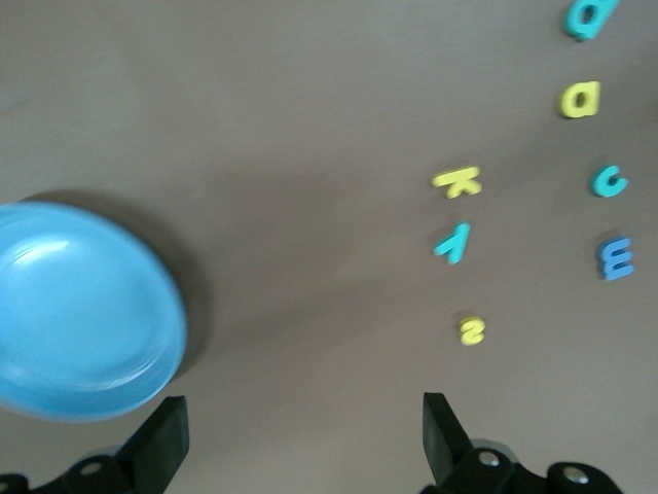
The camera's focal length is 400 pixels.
Query: Does the yellow letter seen at [579, 102] fall inside the right half of the frame?
Result: yes
Query: If a spotlight crossed the photo starting at the right edge, would it light the blue plate seen at [93, 313] after or before lighting the centre?
Result: after
Query: Viewing the camera frame through a mirror by mistake, on which side of the gripper would the yellow letter seen at [579, 102] seem to be, left or right?
Result: left
